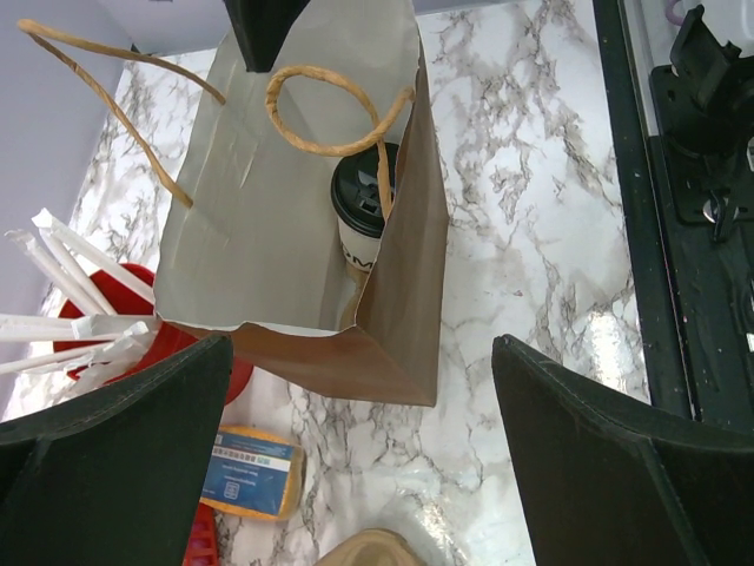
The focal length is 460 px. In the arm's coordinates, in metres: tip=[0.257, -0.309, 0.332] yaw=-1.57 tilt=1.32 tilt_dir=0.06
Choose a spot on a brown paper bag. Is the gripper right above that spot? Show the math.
Brown paper bag: pixel (252, 270)
Going straight down, the gripper lands at: (455, 447)
Offset right in the picture ≈ -0.117 m
Offset up in the picture ≈ 0.103 m
Picture right, in the arm's axes = (cos(yaw), sin(yaw)) = (cos(-1.57), sin(-1.57)) = (0.001, -1.000)
Picture up, in the arm's axes = (-sin(yaw), cos(yaw)) = (1.000, 0.001)
Move = offset right × picture right + offset up × picture up = -0.117 × (0.001, -1.000) + 0.103 × (1.000, 0.001) = (0.103, 0.117) m
Target = tip + move = (0.257, -0.309) + (0.103, 0.117) = (0.360, -0.192) m
Distance to move = √(0.103² + 0.117²) = 0.156 m
Lined up (within 0.02 m)? 0.156 ≥ 0.02, so no
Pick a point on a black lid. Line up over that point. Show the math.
Black lid: pixel (355, 191)
Going straight down, the gripper lands at: (455, 447)
Offset right in the picture ≈ -0.052 m
Offset up in the picture ≈ 0.181 m
Picture right, in the arm's axes = (cos(yaw), sin(yaw)) = (cos(-1.57), sin(-1.57)) = (0.001, -1.000)
Picture up, in the arm's axes = (-sin(yaw), cos(yaw)) = (1.000, 0.001)
Move = offset right × picture right + offset up × picture up = -0.052 × (0.001, -1.000) + 0.181 × (1.000, 0.001) = (0.181, 0.052) m
Target = tip + move = (0.257, -0.309) + (0.181, 0.052) = (0.438, -0.257) m
Distance to move = √(0.181² + 0.052²) = 0.188 m
Lined up already (within 0.02 m)? 0.188 ≥ 0.02, so no
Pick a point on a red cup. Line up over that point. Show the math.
Red cup: pixel (171, 341)
Going straight down, the gripper lands at: (455, 447)
Offset right in the picture ≈ -0.210 m
Offset up in the picture ≈ 0.073 m
Picture right, in the arm's axes = (cos(yaw), sin(yaw)) = (cos(-1.57), sin(-1.57)) = (0.001, -1.000)
Picture up, in the arm's axes = (-sin(yaw), cos(yaw)) = (1.000, 0.001)
Move = offset right × picture right + offset up × picture up = -0.210 × (0.001, -1.000) + 0.073 × (1.000, 0.001) = (0.073, 0.210) m
Target = tip + move = (0.257, -0.309) + (0.073, 0.210) = (0.330, -0.099) m
Distance to move = √(0.073² + 0.210²) = 0.222 m
Lined up already (within 0.02 m)? 0.222 ≥ 0.02, so no
